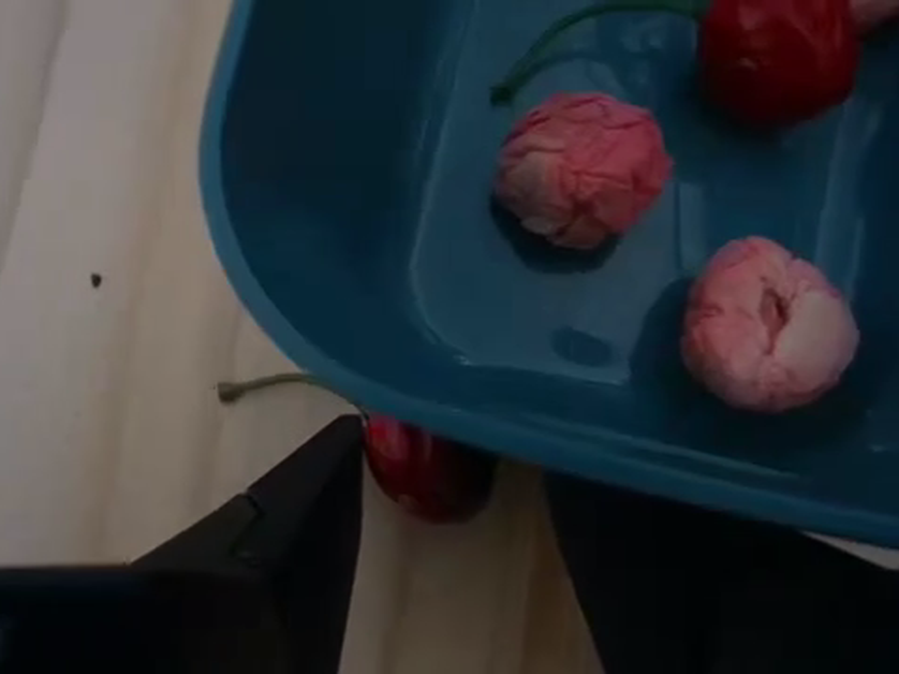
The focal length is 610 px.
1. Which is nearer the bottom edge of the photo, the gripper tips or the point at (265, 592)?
The point at (265, 592) is nearer the bottom of the photo than the gripper tips.
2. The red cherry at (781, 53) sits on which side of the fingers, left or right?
Right, no doubt.
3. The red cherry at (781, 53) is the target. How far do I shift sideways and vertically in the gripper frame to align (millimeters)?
Move 52 mm right and 66 mm up.
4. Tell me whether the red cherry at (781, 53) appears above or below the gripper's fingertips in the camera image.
The red cherry at (781, 53) appears above the gripper's fingertips in the camera image.
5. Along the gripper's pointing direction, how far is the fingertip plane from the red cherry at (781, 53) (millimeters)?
The red cherry at (781, 53) is 12 mm ahead.
